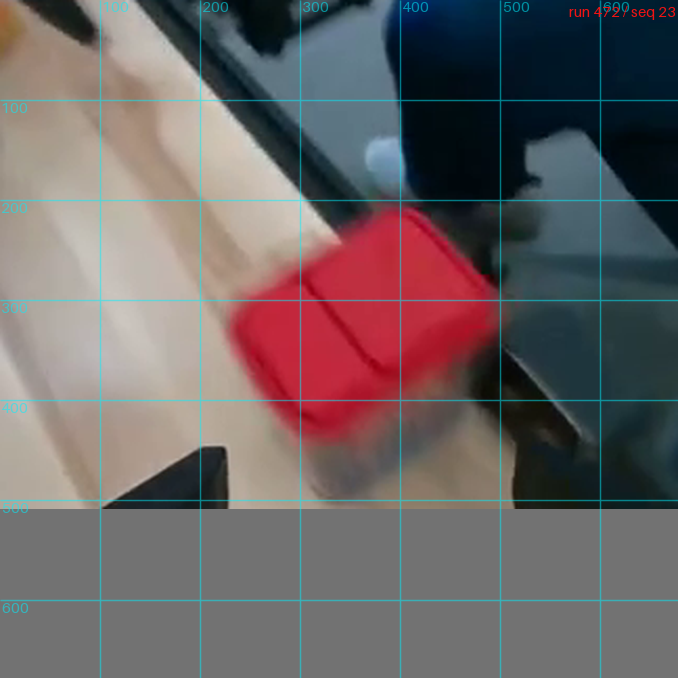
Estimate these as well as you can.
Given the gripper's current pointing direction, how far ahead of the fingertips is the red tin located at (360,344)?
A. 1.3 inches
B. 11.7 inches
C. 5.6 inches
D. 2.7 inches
D
